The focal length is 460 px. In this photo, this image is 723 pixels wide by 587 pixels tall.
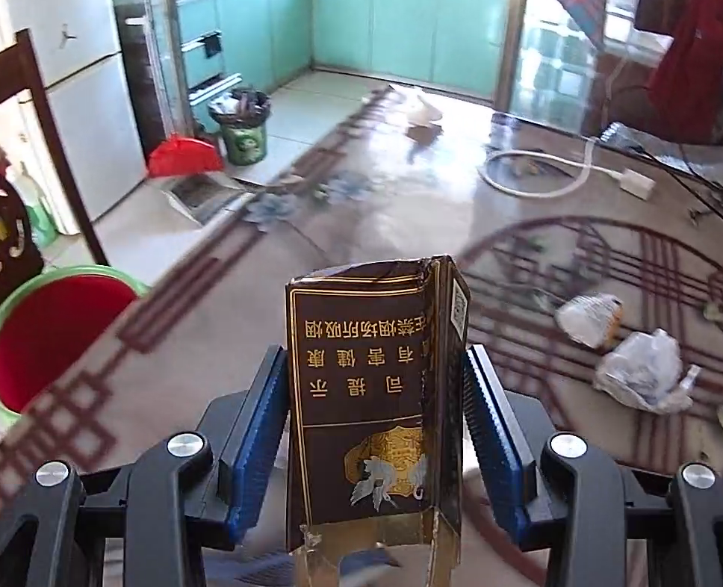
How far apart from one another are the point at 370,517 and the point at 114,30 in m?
1.90

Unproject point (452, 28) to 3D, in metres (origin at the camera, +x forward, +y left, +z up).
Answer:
(2.265, -0.515, 1.501)

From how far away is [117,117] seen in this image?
1.58 metres

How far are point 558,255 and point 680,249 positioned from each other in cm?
17.7

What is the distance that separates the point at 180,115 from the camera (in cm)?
163.9

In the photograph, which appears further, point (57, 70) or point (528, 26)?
point (57, 70)

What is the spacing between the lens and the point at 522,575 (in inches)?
9.27

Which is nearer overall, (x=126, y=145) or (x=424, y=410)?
(x=424, y=410)

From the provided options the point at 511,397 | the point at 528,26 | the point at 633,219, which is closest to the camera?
the point at 511,397

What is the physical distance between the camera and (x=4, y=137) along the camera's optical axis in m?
1.35

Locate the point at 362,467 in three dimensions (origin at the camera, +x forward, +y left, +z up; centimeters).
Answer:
(10.2, 0.0, -4.1)

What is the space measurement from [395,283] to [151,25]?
1717 millimetres

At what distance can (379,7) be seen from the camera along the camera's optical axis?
7.677 ft

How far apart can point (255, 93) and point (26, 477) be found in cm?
189.7

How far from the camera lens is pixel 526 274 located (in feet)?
1.38

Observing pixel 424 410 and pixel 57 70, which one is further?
pixel 57 70

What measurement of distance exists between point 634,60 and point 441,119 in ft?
2.18

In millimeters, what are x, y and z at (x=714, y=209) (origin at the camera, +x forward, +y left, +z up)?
(493, -491, 103)

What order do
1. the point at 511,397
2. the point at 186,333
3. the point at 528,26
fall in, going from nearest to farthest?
1. the point at 511,397
2. the point at 186,333
3. the point at 528,26

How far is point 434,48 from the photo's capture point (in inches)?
94.27

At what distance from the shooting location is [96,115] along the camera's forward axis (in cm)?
147.2

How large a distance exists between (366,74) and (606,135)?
2195 millimetres

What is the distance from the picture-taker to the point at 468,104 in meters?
0.69
